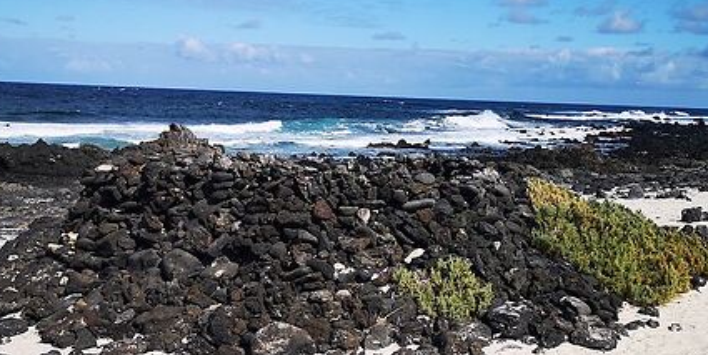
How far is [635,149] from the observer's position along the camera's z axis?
38.7m

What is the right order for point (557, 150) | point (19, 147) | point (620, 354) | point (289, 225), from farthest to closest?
point (557, 150)
point (19, 147)
point (289, 225)
point (620, 354)

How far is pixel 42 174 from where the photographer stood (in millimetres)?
24848

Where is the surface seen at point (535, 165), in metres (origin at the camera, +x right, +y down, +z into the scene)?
(7.10, -0.45, 29.77)

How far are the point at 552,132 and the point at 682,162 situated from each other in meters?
23.9

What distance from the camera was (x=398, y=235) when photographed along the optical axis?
10640 mm

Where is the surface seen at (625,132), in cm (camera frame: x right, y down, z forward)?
(1905, -315, 5317)

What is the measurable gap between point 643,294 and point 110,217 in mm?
7635

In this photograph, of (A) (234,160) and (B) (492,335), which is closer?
(B) (492,335)

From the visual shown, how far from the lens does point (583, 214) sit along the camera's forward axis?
11.9m

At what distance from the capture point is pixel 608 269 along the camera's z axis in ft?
34.1

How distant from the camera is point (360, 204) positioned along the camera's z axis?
11028mm

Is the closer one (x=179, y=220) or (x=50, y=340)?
(x=50, y=340)

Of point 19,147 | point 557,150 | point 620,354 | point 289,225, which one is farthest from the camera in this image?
point 557,150

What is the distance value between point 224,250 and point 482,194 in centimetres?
391

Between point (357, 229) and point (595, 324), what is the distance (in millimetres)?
3352

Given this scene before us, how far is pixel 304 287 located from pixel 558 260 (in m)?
3.71

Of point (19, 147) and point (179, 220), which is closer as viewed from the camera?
point (179, 220)

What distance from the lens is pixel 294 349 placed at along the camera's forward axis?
841 centimetres

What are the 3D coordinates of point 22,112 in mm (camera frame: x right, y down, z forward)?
(-23320, -4586, 55389)

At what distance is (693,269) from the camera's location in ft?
36.6

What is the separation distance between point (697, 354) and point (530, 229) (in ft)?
11.8

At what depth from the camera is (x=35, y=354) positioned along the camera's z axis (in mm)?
8687
